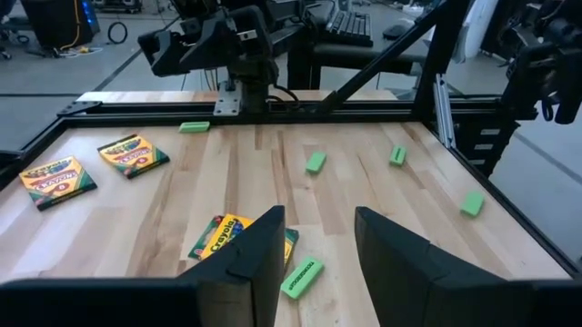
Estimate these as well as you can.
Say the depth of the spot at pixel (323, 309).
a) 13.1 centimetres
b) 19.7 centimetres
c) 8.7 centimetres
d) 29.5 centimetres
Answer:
d
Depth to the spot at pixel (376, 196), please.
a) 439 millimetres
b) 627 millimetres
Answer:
a
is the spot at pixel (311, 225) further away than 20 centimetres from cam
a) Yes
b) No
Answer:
a
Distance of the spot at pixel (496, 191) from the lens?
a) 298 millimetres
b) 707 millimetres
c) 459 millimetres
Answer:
c
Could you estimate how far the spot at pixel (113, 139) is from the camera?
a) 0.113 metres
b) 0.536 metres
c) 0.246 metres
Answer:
b
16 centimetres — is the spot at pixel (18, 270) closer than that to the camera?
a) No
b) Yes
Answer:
a
